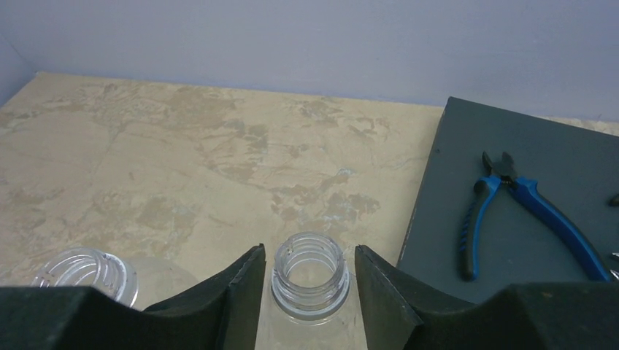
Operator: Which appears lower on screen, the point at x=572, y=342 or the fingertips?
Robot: the point at x=572, y=342
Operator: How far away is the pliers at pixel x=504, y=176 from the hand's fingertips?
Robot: 10 inches
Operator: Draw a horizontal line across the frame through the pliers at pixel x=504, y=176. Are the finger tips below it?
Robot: yes
